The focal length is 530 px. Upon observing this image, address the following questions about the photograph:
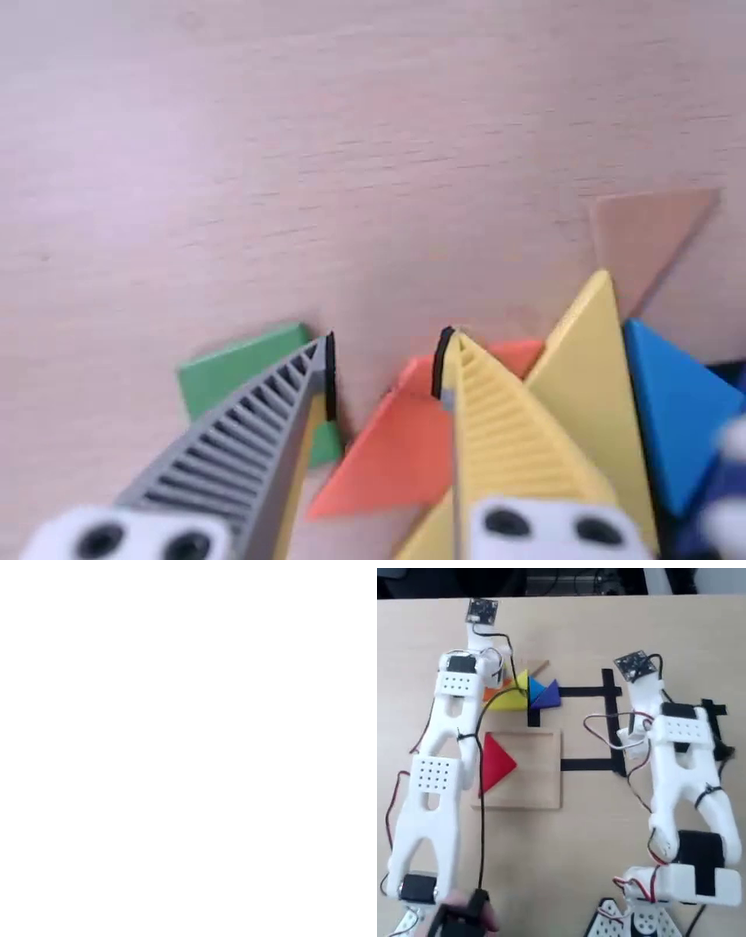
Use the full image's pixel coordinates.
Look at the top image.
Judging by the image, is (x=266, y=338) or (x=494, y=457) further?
(x=266, y=338)

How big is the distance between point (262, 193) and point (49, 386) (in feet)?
0.24

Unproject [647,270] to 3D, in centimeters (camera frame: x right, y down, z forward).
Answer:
(7.4, -0.1, 13.8)

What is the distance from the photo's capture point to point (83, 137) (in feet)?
0.47

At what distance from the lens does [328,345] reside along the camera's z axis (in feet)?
0.41

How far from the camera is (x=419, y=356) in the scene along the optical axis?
136 mm

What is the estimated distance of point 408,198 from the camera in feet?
0.46

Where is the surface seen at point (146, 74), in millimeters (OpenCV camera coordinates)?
(-57, -53, 143)

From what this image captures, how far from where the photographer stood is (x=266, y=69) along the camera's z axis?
14.2 centimetres

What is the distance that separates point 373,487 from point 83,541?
0.08 m

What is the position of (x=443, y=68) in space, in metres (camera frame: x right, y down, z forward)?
(0.023, -0.055, 0.144)

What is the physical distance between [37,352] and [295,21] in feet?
0.36

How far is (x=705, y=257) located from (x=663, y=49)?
5.5 cm

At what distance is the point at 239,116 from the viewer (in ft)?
0.47

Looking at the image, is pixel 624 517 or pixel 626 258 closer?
pixel 624 517

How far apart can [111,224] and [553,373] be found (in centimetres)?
12.0

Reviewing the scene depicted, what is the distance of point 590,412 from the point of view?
134 millimetres

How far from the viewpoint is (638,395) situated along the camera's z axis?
135mm

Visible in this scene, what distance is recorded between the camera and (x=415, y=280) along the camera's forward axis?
13.7 cm
